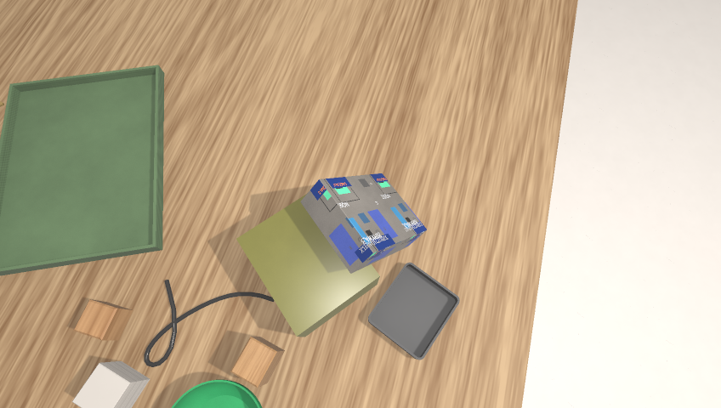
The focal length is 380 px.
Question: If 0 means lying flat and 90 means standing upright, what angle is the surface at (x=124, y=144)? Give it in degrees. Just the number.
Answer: 0

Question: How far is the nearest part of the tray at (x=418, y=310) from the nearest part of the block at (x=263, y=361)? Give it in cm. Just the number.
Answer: 8

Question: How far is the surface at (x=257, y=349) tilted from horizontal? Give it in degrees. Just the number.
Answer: 0

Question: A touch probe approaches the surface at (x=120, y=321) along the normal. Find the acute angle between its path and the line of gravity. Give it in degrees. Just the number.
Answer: 90

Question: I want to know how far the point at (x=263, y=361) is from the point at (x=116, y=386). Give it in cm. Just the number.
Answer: 12

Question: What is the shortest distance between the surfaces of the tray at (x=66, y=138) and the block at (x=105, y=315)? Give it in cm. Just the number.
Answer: 4

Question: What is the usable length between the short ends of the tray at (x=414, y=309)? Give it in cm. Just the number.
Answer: 7

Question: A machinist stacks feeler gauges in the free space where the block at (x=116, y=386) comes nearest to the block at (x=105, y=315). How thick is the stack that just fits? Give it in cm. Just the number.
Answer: 2

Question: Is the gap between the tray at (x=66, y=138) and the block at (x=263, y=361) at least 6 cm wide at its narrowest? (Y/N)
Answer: Y.

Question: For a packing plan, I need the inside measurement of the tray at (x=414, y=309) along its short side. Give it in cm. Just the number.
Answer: 6

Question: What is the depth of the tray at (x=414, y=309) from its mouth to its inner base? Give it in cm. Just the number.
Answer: 1

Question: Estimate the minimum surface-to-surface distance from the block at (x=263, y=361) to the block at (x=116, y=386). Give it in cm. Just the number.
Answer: 8

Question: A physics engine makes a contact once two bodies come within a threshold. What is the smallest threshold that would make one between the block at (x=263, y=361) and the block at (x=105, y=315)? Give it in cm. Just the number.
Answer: 12

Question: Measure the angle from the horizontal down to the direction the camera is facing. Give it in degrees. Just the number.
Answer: 70

